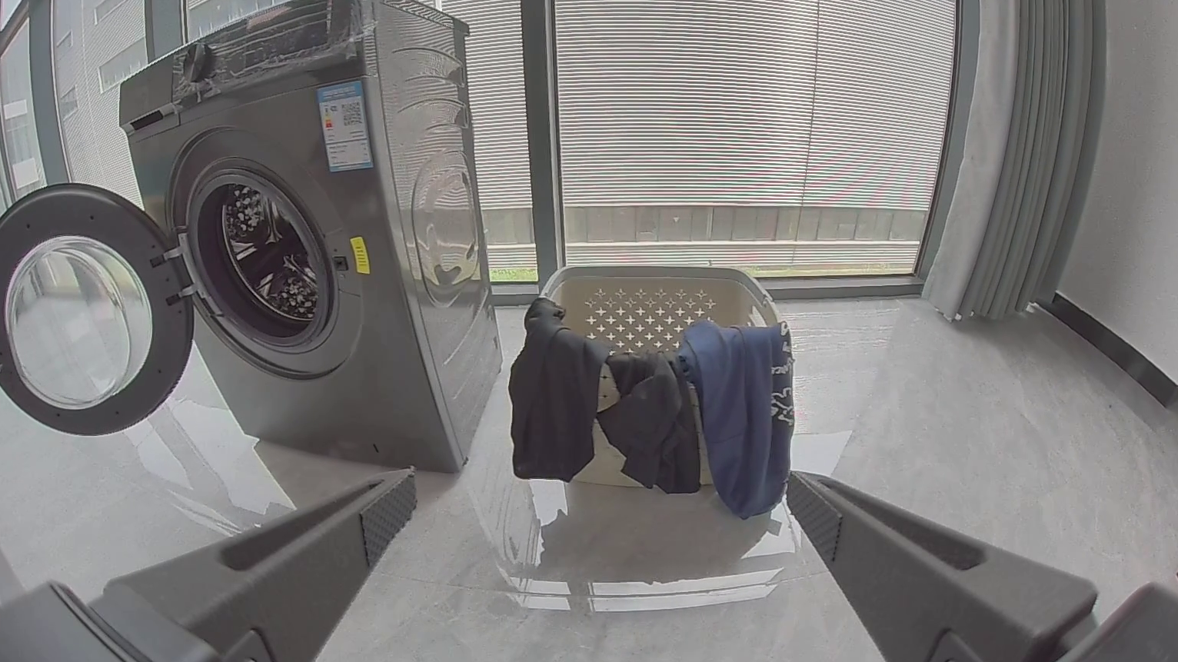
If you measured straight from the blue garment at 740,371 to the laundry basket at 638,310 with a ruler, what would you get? ~313 millimeters
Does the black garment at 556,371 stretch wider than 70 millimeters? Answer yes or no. Yes
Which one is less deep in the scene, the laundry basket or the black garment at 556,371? The nearer one is the black garment.
